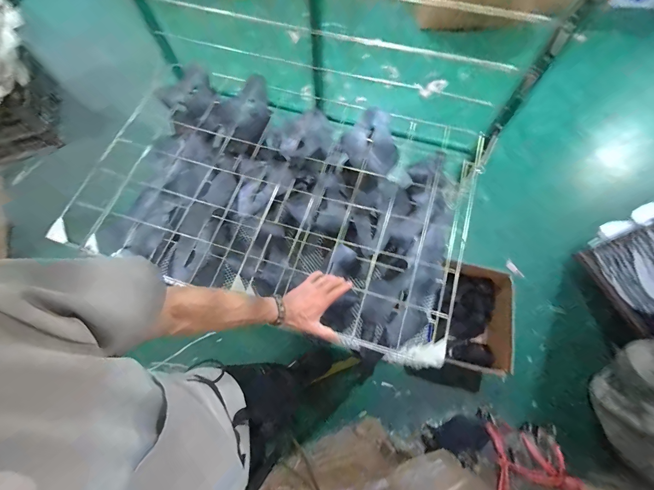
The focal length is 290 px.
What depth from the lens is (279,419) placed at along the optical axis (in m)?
1.28

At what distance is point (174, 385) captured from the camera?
44.8cm

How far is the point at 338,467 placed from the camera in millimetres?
1216

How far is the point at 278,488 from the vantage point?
3.039ft

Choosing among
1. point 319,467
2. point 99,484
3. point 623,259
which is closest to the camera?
point 99,484

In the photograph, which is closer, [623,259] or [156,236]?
[156,236]

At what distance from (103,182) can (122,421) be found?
2.811ft

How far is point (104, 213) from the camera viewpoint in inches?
30.75

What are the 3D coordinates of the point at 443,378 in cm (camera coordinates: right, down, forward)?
(54.4, 62.4, 135.9)

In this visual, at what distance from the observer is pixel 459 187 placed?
2.842 feet

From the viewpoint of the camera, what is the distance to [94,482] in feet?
0.69

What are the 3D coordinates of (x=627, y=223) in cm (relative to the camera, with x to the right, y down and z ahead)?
(138.7, -9.9, 134.3)

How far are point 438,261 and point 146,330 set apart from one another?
2.263ft

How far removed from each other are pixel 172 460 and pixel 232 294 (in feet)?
0.82

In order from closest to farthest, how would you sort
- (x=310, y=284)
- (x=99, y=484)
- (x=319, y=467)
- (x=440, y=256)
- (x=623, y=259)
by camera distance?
(x=99, y=484)
(x=310, y=284)
(x=440, y=256)
(x=319, y=467)
(x=623, y=259)

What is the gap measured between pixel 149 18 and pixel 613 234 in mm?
2036

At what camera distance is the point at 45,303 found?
19.0cm

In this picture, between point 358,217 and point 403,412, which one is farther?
point 403,412

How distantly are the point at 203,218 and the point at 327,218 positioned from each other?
1.181ft

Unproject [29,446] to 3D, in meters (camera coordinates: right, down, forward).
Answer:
(-0.188, 0.127, 0.183)

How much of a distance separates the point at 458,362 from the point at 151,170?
4.872 feet

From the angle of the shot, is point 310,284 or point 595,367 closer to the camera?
point 310,284

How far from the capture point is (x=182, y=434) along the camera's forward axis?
0.997 ft
